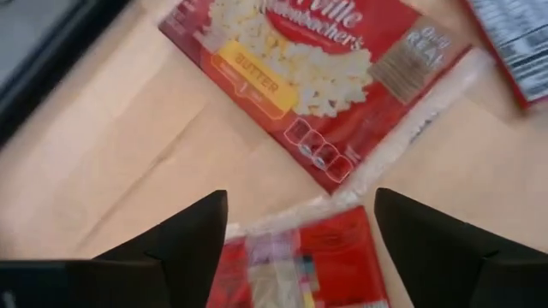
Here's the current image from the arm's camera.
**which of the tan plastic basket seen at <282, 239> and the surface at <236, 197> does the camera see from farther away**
I can't spot any tan plastic basket.

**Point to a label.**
<300, 265>

